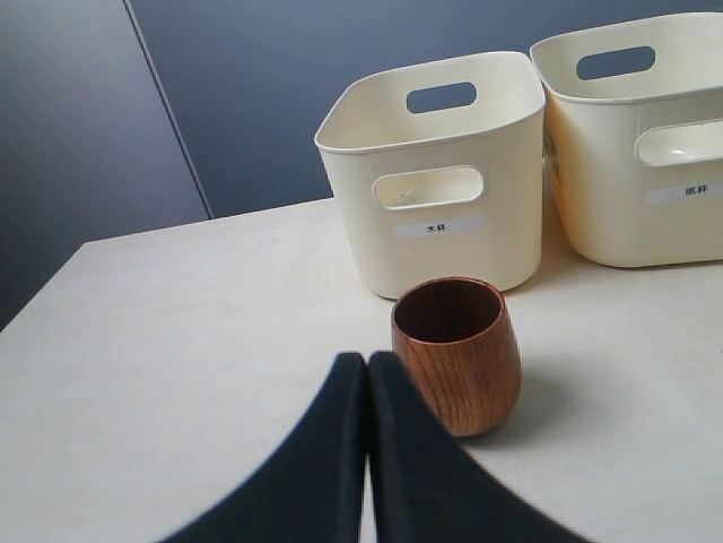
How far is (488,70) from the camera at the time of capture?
0.612 meters

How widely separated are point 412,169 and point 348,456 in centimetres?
35.6

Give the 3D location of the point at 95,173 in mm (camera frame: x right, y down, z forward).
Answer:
(-510, -140, 1083)

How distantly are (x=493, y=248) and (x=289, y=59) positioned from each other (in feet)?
2.209

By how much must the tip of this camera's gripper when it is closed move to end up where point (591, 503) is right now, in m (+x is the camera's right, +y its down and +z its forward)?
(0.123, 0.107, 0.183)

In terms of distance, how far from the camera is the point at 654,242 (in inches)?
17.93

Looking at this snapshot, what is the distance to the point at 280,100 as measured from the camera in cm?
102.6

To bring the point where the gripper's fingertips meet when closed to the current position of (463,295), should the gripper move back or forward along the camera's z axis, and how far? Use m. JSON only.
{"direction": "forward", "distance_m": 0.256}

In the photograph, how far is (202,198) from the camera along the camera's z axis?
112.3 centimetres

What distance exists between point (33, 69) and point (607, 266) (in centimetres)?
99.8

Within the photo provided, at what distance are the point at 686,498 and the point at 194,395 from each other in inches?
13.44

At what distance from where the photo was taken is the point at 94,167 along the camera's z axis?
107.7 cm

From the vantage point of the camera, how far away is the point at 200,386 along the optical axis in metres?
0.458

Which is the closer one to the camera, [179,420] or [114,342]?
[179,420]

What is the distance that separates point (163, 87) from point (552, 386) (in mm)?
896

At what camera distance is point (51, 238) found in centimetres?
113.6

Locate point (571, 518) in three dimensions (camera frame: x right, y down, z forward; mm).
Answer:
(112, 144, 298)

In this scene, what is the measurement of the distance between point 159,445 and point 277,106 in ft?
2.437

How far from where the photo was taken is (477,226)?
44.9cm

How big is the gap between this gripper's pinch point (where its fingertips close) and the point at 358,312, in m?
0.387

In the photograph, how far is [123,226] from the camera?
1127 millimetres

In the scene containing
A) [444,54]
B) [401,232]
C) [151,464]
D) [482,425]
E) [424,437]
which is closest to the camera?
[424,437]

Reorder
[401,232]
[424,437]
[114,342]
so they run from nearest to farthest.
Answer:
[424,437] < [401,232] < [114,342]

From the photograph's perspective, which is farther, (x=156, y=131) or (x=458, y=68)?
(x=156, y=131)

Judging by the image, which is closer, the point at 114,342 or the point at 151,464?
the point at 151,464

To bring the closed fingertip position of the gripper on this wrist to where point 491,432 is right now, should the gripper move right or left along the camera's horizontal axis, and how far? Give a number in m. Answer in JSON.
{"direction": "right", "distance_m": 0.083}

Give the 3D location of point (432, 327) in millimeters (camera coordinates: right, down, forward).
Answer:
(50, 56, 384)
